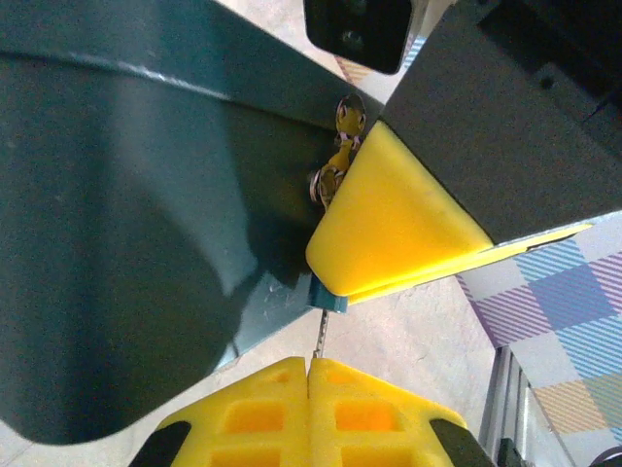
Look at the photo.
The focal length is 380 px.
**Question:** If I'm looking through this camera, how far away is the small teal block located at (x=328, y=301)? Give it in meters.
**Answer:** 0.096

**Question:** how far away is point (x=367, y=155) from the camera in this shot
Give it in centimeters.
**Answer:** 8.1

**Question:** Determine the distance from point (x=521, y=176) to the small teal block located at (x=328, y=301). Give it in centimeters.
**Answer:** 5.1

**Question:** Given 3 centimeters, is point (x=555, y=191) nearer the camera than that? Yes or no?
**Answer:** no

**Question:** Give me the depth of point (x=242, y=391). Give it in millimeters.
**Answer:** 74

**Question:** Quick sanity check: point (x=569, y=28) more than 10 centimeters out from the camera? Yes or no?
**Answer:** no

